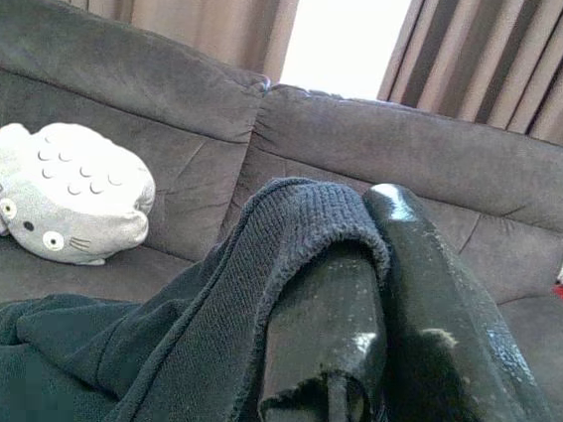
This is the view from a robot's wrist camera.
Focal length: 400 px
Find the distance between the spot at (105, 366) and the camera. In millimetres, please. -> About 142 mm.
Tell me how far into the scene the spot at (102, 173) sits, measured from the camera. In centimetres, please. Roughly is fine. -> About 76 cm.
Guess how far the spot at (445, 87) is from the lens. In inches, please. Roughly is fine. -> About 42 in.
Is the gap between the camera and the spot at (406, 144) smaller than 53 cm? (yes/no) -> No.
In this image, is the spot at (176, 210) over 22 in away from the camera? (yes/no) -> Yes.
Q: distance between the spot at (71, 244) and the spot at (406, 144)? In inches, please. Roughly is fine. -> About 30 in.
